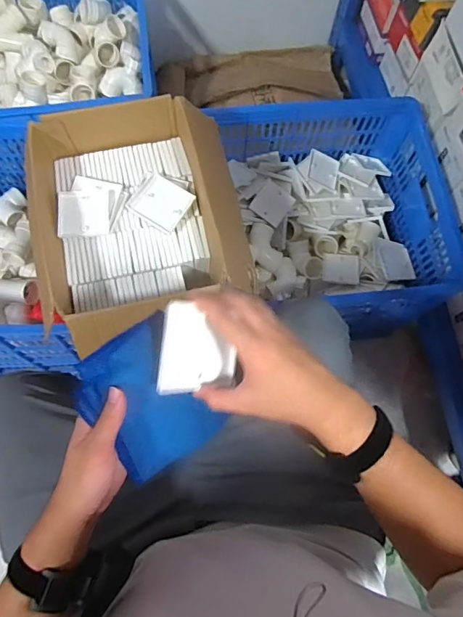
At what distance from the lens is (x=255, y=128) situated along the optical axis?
100.9cm

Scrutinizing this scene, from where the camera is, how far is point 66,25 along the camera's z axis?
1144 mm

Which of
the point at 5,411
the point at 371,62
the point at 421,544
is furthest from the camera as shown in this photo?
the point at 371,62

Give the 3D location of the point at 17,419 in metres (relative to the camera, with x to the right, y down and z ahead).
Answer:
(-0.302, 0.157, 0.612)

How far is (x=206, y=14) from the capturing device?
50.80 inches

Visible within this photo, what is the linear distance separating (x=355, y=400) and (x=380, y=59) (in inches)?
47.63

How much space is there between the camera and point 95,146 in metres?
0.810

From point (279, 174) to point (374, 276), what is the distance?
36.4 centimetres

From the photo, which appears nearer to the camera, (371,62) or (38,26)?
(38,26)

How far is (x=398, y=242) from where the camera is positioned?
3.549ft

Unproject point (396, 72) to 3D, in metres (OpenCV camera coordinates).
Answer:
(0.448, -0.641, 1.173)

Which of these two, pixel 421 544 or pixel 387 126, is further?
pixel 387 126

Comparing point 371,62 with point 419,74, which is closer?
point 419,74

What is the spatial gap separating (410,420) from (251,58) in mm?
1178

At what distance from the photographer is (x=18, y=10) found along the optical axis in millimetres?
1082

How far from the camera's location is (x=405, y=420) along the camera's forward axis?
1.171 metres

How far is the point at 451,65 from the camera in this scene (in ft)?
3.090

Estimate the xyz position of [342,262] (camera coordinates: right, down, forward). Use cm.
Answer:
(26.7, -11.1, 104.3)

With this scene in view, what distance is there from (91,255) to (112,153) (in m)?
0.219

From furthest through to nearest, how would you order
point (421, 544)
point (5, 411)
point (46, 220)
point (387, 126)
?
point (387, 126), point (46, 220), point (5, 411), point (421, 544)

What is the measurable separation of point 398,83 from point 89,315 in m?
1.074

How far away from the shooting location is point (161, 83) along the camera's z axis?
4.521ft

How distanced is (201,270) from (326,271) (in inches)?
15.00
